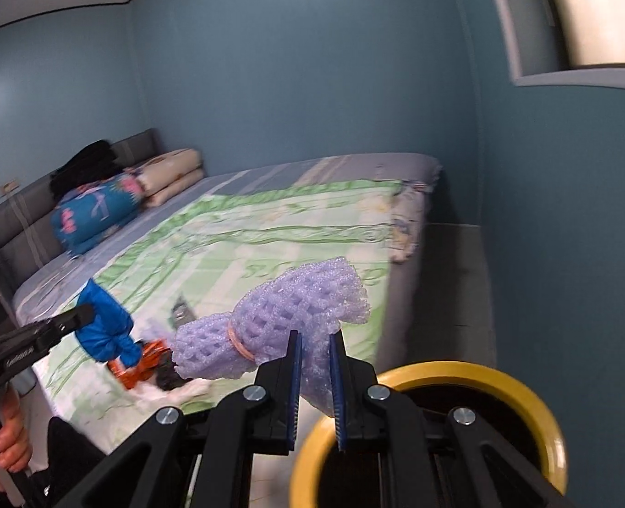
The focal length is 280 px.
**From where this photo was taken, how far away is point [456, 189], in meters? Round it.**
1.53 m.

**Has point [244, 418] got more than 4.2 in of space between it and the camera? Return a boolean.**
False

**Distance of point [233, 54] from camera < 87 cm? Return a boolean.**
False

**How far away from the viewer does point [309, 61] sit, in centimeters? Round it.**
146 cm.

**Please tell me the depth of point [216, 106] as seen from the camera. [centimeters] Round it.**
188 cm.

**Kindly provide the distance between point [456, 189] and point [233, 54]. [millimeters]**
1772 mm.

